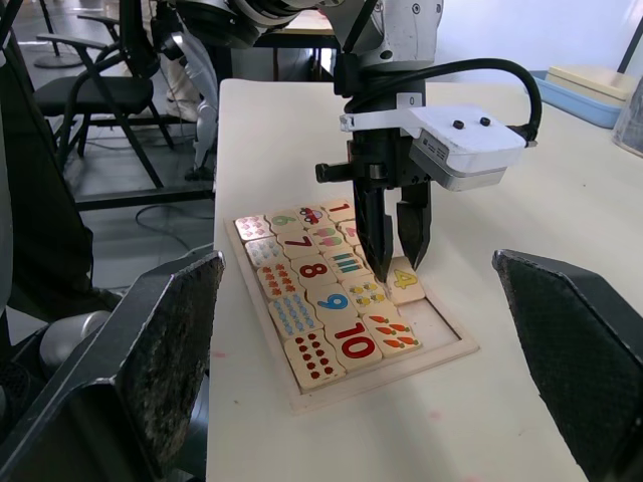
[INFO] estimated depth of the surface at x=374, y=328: 10.1 inches
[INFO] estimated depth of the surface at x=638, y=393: 2.2 inches
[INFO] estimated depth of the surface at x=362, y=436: 8.1 inches
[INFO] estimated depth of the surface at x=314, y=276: 11.6 inches
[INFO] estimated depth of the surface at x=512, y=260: 3.7 inches
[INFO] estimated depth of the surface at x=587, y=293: 2.8 inches
